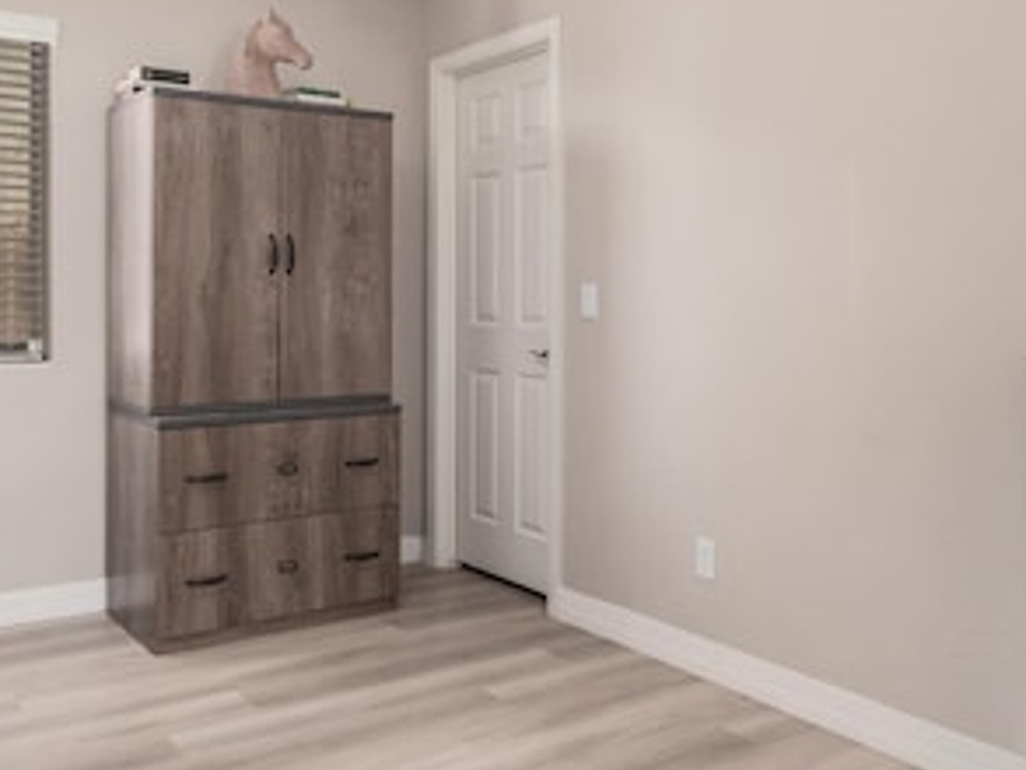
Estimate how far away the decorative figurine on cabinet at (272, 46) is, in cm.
377.0
